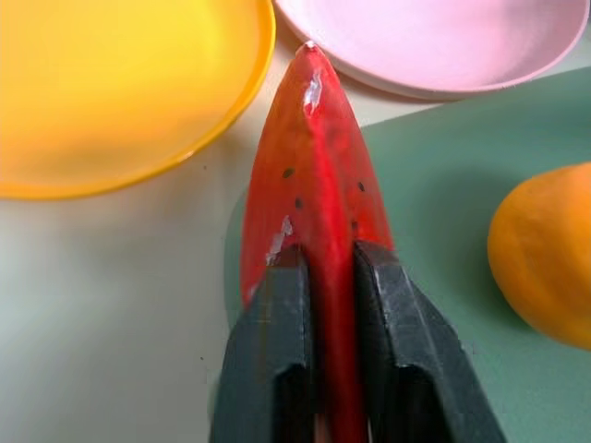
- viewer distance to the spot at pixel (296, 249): 0.083 metres.
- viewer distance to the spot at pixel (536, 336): 0.158 metres.
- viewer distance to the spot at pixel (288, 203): 0.095 metres.
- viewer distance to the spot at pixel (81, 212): 0.173 metres.
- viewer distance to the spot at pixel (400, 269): 0.073 metres.
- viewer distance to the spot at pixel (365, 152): 0.112 metres.
